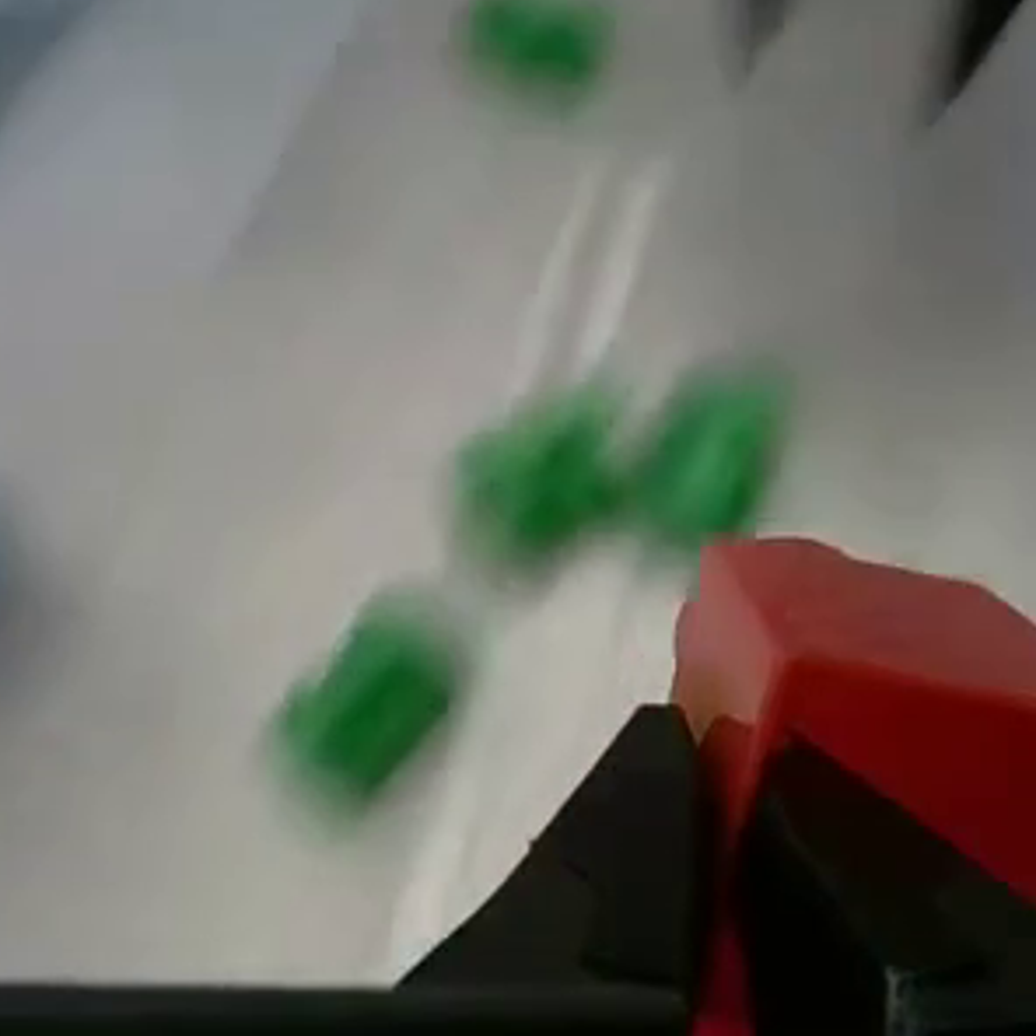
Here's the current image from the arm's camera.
With the gripper opened to 4.3cm, will the green block at (362, 715) fit between the fingers? -> No.
Nearer to camera: the red block at (1006, 789), or the green block at (362, 715)? -> The red block.
